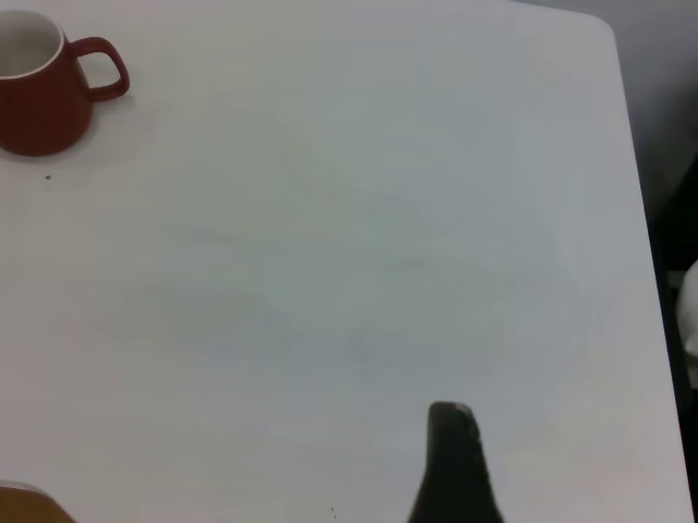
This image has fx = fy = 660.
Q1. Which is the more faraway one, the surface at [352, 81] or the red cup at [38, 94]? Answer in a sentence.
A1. From the camera's viewpoint, the farther of the surface at [352, 81] and the red cup at [38, 94] is the surface at [352, 81].

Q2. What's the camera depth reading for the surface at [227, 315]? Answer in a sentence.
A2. The surface at [227, 315] sits 494 mm from the camera.

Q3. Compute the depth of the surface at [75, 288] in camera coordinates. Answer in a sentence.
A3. Measured from the camera, the surface at [75, 288] is 493 mm away.

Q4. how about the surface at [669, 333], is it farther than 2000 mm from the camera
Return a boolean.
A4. false

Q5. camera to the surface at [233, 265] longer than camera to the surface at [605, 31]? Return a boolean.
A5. false

